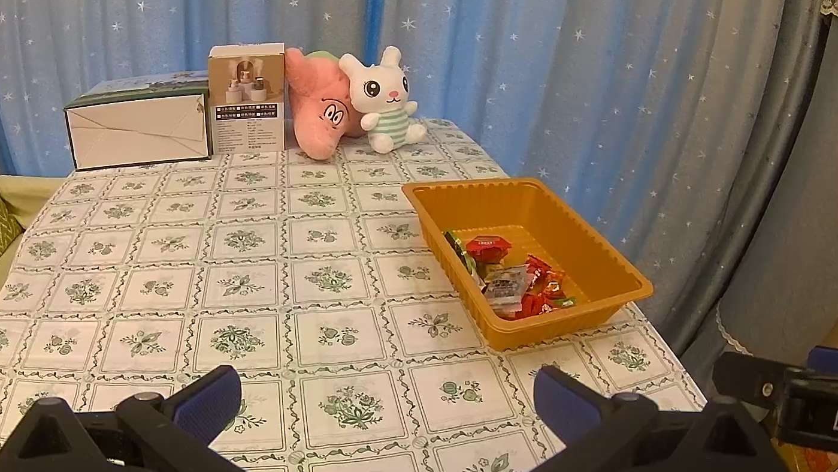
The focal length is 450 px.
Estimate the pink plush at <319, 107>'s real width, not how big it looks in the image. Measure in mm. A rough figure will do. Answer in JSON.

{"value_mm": 109}

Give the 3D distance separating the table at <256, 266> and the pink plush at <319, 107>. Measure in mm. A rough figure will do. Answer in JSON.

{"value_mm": 374}

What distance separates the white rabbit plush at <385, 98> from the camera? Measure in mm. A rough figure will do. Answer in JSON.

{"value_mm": 754}

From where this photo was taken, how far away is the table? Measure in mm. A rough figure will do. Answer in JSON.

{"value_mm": 523}

